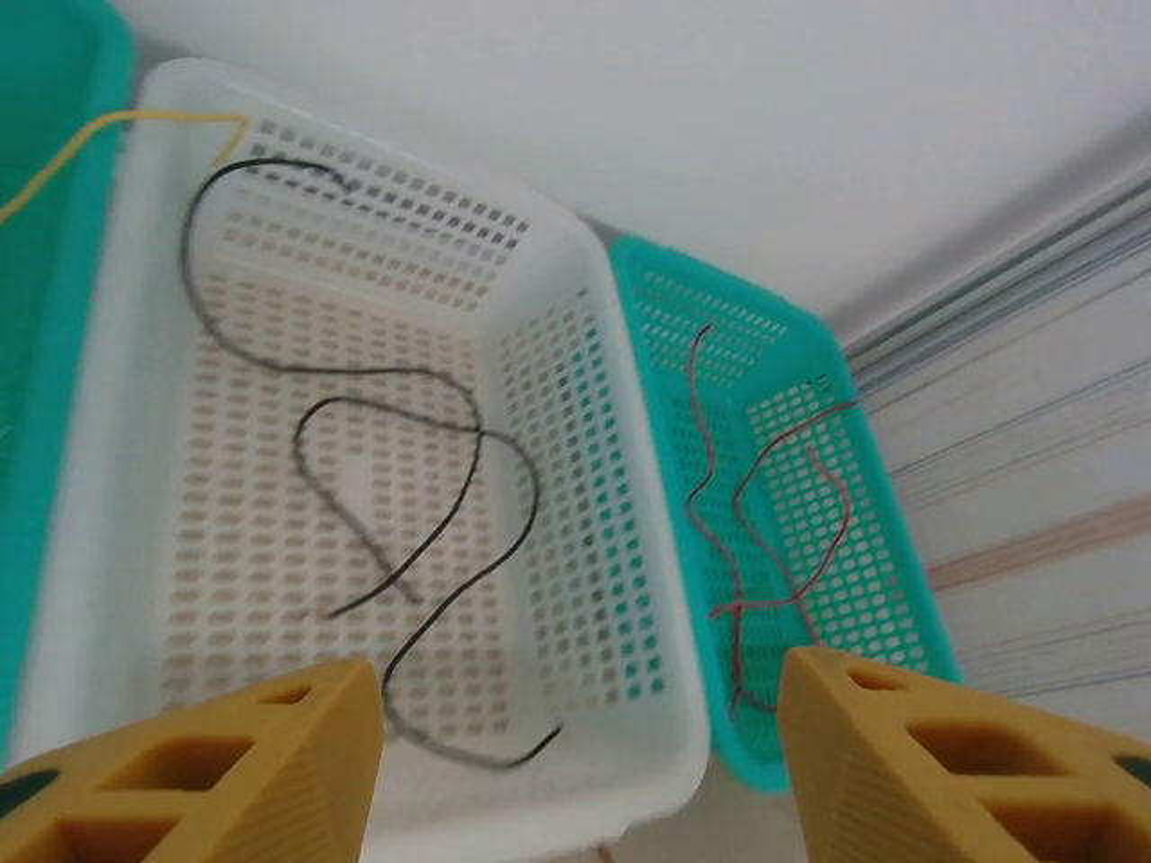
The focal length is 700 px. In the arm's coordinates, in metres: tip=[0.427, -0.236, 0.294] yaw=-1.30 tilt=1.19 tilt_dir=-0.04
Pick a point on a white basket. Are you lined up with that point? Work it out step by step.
White basket: pixel (594, 486)
Going straight down, the gripper lands at: (147, 839)
Offset right in the image ~ 0.160 m
Offset up in the image ~ 0.182 m
Image right, in the arm's axes = (cos(yaw), sin(yaw)) = (cos(-1.30), sin(-1.30)) = (0.267, -0.964)
Image up, in the arm's axes = (-sin(yaw), cos(yaw)) = (0.964, 0.267)
Move = offset right * image right + offset up * image up = 0.160 * (0.267, -0.964) + 0.182 * (0.964, 0.267) = (0.218, -0.106) m
Target = tip + move = (0.427, -0.236) + (0.218, -0.106) = (0.645, -0.342) m
Length of the move = sqrt(0.218**2 + (-0.106)**2) = 0.242 m
Lined up (within 0.02 m)? 0.242 >= 0.02, so no
